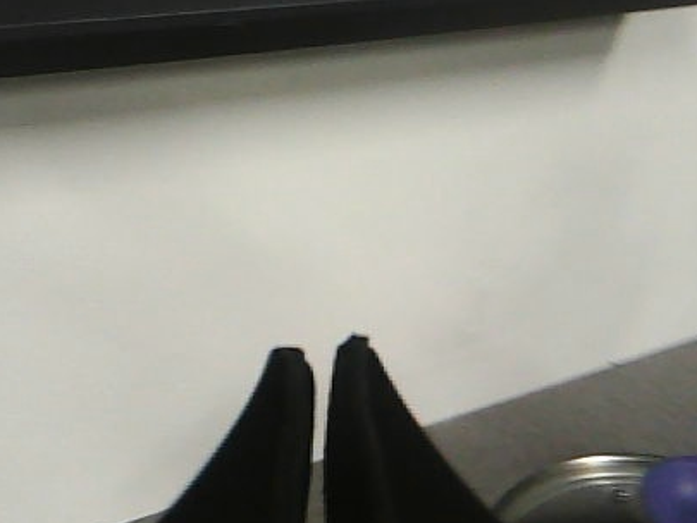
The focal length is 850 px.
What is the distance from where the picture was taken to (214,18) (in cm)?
34.1

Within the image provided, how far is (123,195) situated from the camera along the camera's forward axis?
42.9 centimetres

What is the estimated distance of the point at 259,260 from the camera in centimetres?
48.8

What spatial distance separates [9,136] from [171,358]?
0.16m

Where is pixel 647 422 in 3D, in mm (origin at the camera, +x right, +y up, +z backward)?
(215, -114, -638)

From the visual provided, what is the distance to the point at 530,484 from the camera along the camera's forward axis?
0.37 meters

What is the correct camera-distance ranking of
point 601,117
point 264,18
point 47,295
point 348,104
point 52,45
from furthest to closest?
point 601,117 → point 348,104 → point 47,295 → point 264,18 → point 52,45

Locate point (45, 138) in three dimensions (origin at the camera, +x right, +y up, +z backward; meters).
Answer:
(-0.144, 0.058, -0.396)

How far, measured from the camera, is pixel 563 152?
57.1 centimetres

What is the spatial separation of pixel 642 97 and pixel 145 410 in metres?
0.39

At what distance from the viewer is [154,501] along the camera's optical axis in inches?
20.86

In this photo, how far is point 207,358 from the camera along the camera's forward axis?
0.50 metres

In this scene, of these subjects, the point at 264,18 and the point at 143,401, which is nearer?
the point at 264,18

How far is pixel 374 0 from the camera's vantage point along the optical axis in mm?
374

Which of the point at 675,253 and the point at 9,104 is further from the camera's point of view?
the point at 675,253

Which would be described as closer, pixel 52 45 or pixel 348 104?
pixel 52 45

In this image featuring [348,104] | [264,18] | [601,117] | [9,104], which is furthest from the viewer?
[601,117]

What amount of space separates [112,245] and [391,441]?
0.37 metres

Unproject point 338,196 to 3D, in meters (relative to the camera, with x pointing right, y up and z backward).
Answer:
(-0.006, 0.038, -0.496)

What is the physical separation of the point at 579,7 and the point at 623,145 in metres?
0.18

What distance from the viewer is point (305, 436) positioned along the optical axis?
9.1cm

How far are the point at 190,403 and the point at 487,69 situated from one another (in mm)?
267

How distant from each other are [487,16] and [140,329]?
249 mm
